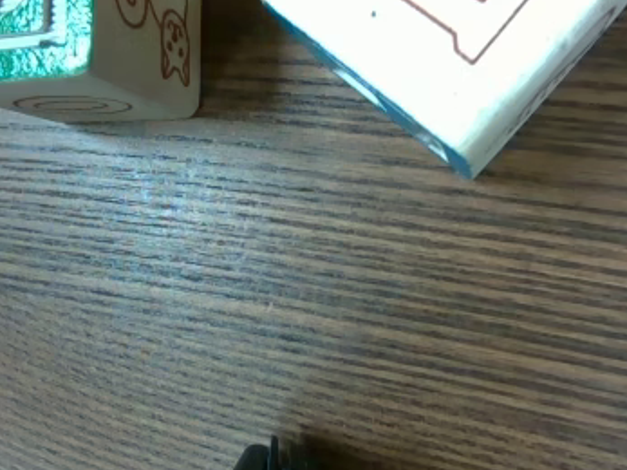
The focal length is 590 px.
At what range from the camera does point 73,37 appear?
72 millimetres

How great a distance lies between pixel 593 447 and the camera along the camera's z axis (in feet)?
0.279

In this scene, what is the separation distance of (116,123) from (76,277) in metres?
0.029

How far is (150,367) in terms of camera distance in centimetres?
10.3

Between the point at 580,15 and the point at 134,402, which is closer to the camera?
the point at 580,15

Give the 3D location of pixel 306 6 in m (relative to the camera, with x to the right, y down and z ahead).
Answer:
(-0.001, -0.025, 0.064)

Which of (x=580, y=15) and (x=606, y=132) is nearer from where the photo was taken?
(x=580, y=15)

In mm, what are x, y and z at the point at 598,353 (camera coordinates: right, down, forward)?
(40, 17, 85)

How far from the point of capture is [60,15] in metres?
0.073

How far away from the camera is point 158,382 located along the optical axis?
10.3cm

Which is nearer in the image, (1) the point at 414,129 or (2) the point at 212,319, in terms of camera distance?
(1) the point at 414,129

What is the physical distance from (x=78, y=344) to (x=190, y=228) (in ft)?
0.105

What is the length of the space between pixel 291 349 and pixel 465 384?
0.028 metres

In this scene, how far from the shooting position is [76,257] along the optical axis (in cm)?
10.7

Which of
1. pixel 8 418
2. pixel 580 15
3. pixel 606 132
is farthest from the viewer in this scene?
pixel 8 418

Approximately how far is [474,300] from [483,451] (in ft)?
0.075

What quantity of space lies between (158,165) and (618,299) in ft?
0.247

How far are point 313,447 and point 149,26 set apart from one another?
70 mm

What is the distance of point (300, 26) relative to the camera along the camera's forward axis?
0.064m

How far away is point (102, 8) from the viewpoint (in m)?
0.073

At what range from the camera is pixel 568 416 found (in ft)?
0.281

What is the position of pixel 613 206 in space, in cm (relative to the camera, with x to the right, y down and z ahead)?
(4.2, -0.4, 8.4)

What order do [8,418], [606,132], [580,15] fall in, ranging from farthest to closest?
[8,418] → [606,132] → [580,15]
